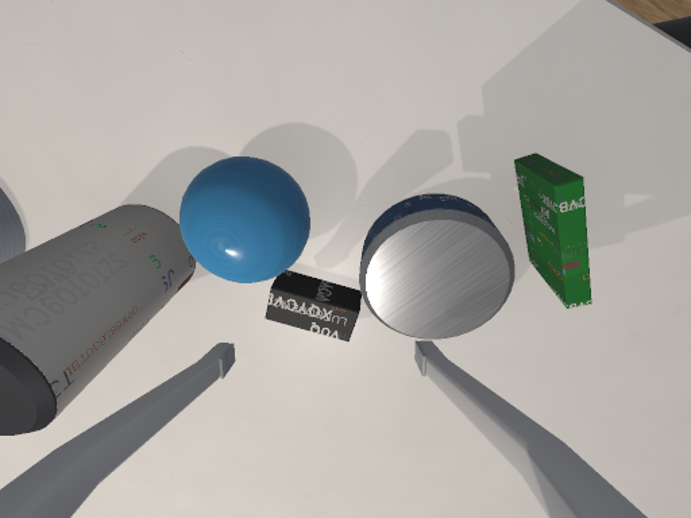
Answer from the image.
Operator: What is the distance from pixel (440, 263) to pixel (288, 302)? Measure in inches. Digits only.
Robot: 3.8
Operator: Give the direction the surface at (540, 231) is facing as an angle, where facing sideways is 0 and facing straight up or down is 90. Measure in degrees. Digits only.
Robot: 0
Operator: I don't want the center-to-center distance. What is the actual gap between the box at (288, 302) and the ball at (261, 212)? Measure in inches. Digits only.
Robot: 0.6
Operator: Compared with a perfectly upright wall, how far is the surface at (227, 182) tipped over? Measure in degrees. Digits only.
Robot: 37
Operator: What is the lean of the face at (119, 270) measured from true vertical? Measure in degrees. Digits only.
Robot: 0
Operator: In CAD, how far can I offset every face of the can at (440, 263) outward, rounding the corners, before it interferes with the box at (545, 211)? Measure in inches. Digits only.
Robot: 0.6
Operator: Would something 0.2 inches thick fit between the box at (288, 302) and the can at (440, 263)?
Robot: Yes.
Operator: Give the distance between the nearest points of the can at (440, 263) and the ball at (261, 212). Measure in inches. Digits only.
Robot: 1.3
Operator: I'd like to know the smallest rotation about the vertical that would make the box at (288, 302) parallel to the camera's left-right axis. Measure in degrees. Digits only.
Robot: 15
